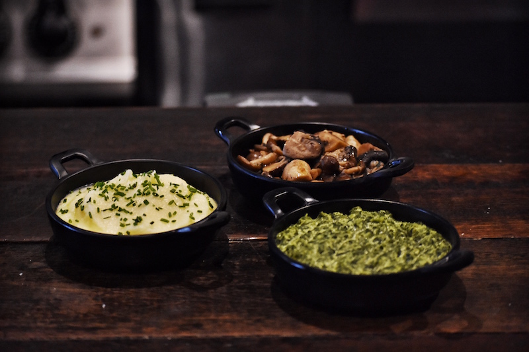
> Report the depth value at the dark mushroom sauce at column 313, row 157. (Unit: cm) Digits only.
83
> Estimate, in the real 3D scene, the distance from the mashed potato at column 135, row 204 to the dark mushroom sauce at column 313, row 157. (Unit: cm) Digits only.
17
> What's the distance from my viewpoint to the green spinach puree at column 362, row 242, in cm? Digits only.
70
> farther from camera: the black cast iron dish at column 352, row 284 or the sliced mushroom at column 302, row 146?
sliced mushroom
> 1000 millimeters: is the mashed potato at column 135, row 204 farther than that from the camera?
No
